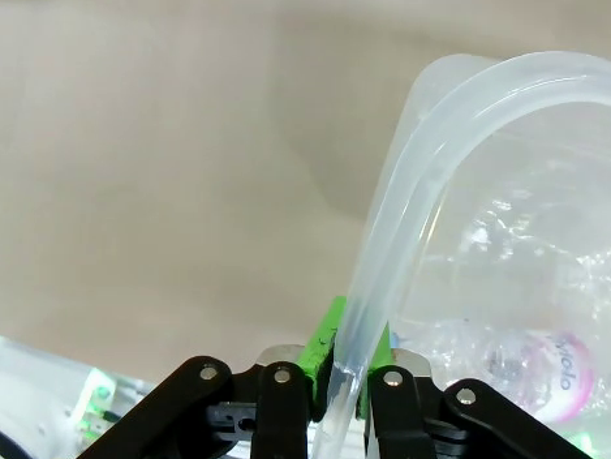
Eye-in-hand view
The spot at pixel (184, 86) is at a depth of 265 mm.
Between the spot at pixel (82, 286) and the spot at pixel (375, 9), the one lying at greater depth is the spot at pixel (82, 286).
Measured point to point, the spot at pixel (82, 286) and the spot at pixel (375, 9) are 276 mm apart.
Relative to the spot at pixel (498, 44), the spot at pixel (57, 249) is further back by 60 mm.
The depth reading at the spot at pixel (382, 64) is 259 mm.
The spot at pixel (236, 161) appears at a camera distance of 284 mm.
